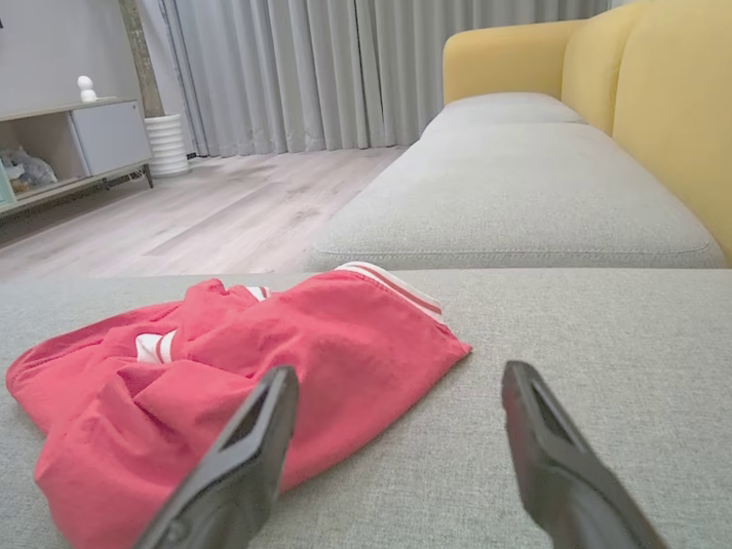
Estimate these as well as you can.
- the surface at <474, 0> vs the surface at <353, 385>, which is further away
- The surface at <474, 0>.
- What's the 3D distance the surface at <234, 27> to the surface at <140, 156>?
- 133.6 cm.
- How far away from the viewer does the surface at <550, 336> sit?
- 32.2 cm.
